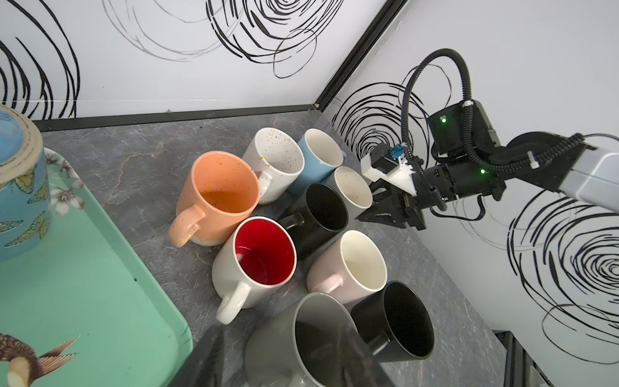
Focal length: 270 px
distance from camera to the spot at x=162, y=378?
Answer: 25.3 cm.
Measured from the camera, is the spot at x=527, y=21 farther than the spot at x=321, y=264?
Answer: Yes.
What's the camera depth reading for the spot at x=135, y=373?
Answer: The depth is 24.2 cm.
Can you tell how much farther the camera is from the spot at x=274, y=33 than from the spot at x=229, y=165?
Answer: Depth difference is 15.3 cm.
